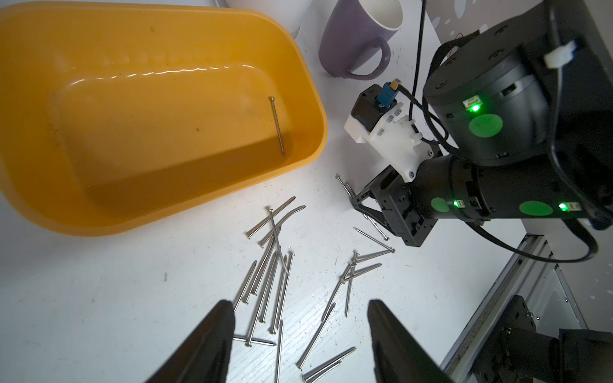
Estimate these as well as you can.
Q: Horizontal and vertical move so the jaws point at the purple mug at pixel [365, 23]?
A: right by 0.074 meters, then up by 0.136 meters
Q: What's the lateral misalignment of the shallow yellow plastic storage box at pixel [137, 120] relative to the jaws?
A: left by 0.165 meters
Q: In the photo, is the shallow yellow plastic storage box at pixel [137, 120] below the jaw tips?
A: no
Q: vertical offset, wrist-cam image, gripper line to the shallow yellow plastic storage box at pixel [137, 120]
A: up by 0.047 meters
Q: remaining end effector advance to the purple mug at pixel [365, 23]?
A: 0.247 meters
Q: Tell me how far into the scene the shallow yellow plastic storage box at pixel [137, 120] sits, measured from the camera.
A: 0.214 meters
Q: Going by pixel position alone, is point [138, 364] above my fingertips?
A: no
